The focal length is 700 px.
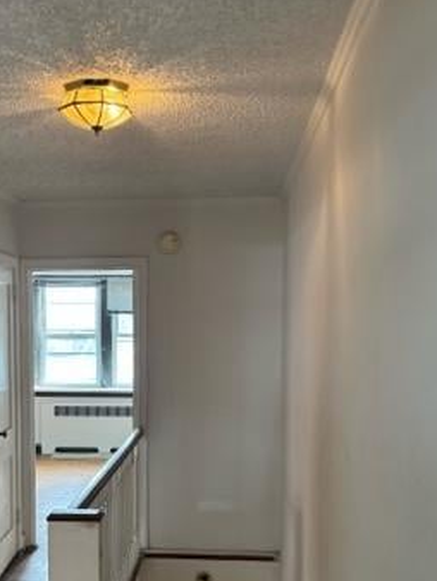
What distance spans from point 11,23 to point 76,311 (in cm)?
676

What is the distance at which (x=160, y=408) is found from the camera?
4902 mm

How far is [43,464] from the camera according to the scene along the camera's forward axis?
309 inches

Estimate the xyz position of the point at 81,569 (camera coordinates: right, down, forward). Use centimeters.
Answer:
(-51, 106, 249)

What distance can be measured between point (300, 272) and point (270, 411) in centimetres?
130

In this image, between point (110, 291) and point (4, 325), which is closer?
point (4, 325)

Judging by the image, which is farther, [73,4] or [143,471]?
[143,471]

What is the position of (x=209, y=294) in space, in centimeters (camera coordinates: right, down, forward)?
(-7, 4, 493)

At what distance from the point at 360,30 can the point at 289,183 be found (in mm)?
2261

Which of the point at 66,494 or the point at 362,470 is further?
the point at 66,494

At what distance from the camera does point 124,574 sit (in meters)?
4.04

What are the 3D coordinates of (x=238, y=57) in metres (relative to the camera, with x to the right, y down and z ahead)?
(0.06, -0.78, 2.53)

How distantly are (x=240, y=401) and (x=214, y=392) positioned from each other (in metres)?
0.19

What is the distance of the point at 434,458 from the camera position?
1.34m

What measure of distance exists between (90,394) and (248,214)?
4.11 meters

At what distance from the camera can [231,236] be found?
4969mm

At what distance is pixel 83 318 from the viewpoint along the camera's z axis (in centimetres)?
873

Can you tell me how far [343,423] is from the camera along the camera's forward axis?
2.42 meters

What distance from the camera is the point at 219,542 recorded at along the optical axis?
191 inches

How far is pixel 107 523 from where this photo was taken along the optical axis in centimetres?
335

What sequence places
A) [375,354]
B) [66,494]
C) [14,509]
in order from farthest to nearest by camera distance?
[66,494]
[14,509]
[375,354]

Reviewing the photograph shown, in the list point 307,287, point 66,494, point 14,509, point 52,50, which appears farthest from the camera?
point 66,494

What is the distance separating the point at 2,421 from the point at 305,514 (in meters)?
2.14
